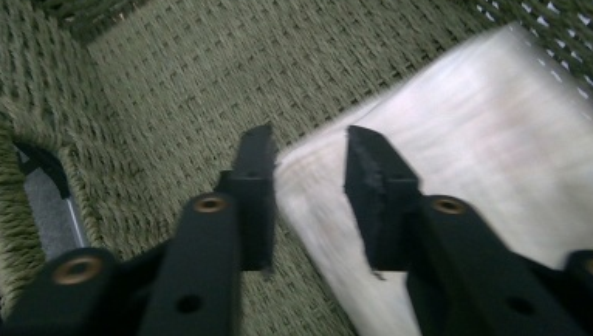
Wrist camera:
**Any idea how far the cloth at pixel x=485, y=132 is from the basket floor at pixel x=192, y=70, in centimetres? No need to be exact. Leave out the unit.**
20

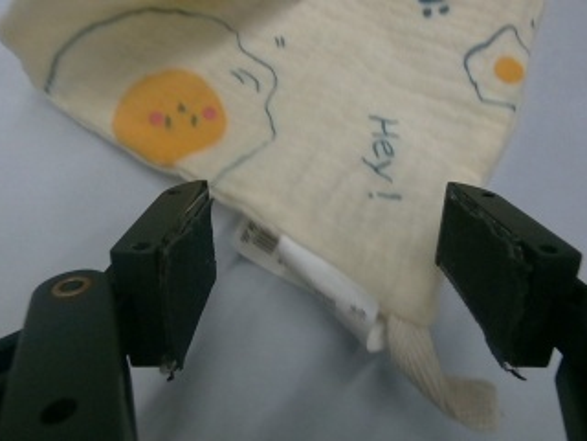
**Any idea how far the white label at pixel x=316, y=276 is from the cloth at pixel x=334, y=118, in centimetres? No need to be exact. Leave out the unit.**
5

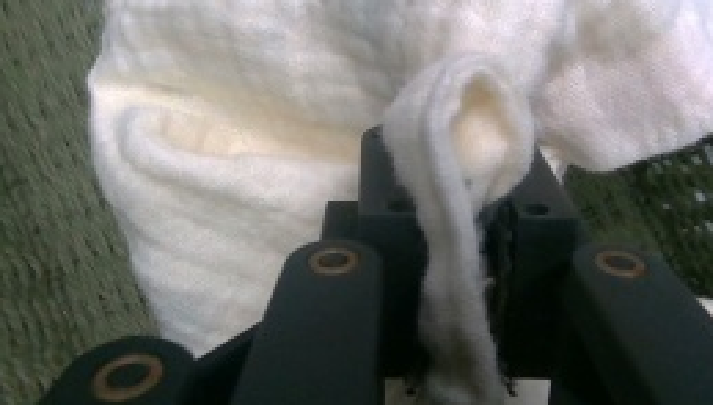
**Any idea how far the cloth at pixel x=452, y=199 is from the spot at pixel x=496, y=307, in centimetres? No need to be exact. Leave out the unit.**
2

